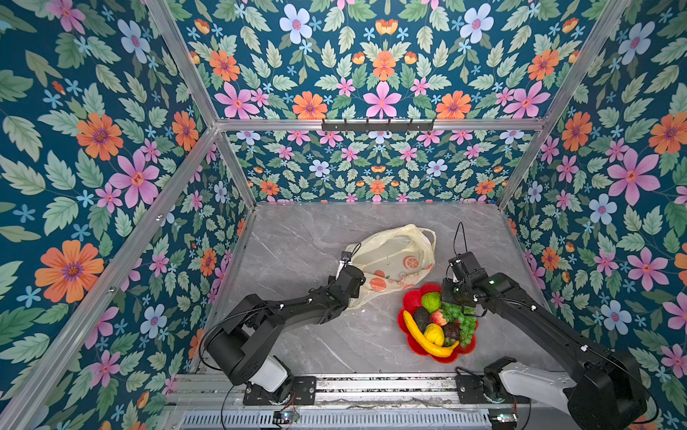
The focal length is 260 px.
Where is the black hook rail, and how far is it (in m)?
(428, 128), 0.943 m
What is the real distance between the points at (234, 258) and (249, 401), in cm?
55.7
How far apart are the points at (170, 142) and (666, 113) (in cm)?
126.1
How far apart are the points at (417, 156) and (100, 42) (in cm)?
95.0
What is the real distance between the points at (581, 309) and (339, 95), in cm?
104.8
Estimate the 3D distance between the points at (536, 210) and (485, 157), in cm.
29.1
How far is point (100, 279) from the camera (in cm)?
54.9
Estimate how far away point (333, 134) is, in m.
1.001
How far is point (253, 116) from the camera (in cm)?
93.5
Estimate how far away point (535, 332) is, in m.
0.502
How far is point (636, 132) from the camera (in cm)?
65.8
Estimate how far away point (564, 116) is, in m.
0.890
